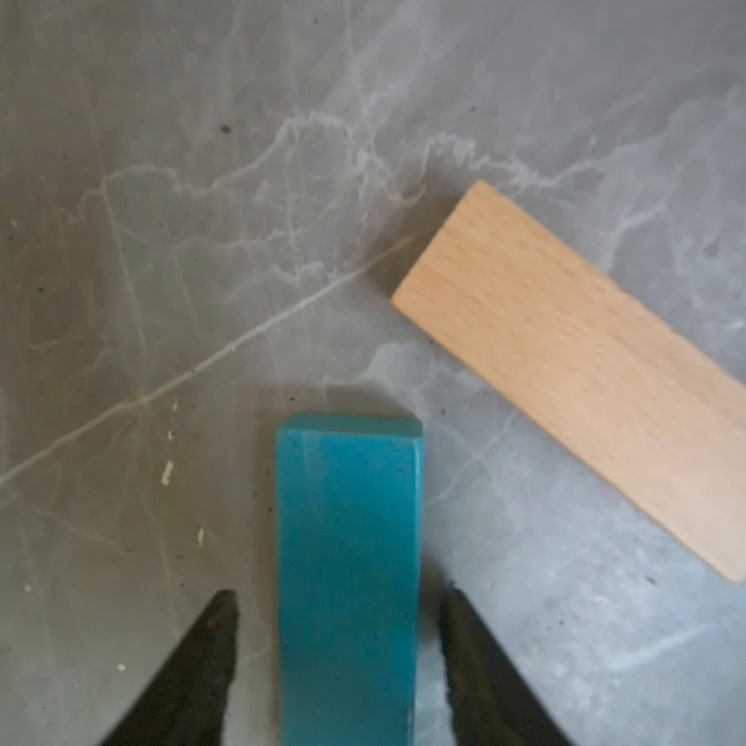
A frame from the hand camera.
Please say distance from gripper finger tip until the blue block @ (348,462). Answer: 37 millimeters
